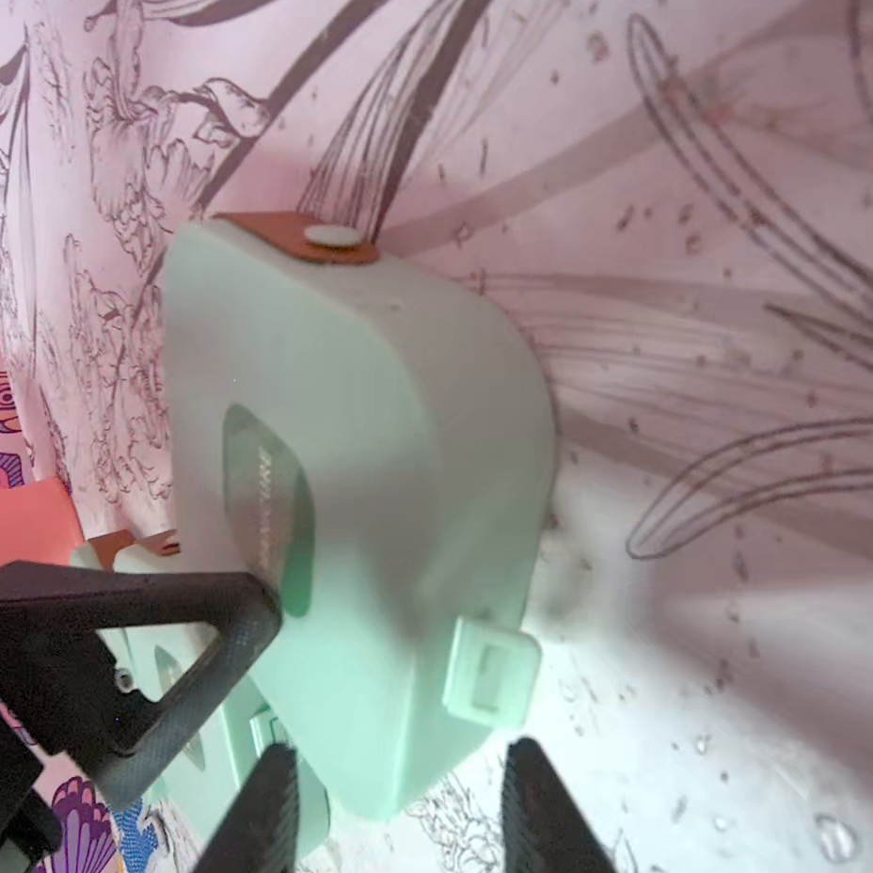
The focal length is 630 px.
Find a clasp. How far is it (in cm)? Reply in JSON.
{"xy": [488, 674], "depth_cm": 10.8}
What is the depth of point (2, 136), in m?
0.40
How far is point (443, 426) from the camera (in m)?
0.10
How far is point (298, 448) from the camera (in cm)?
12.4
